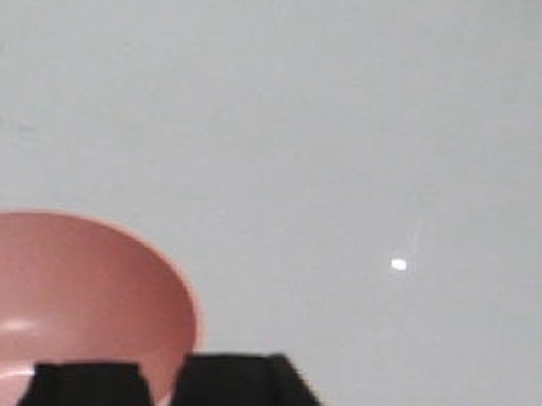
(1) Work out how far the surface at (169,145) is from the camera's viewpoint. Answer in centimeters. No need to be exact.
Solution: about 60 cm
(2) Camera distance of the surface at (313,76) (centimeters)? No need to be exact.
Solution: about 70 cm
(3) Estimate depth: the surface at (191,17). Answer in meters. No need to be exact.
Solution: about 0.75 m
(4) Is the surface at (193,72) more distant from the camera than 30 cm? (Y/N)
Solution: Y
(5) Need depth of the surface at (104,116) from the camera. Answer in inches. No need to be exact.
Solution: about 24 in
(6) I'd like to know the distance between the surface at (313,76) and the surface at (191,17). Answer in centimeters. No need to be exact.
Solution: about 12 cm
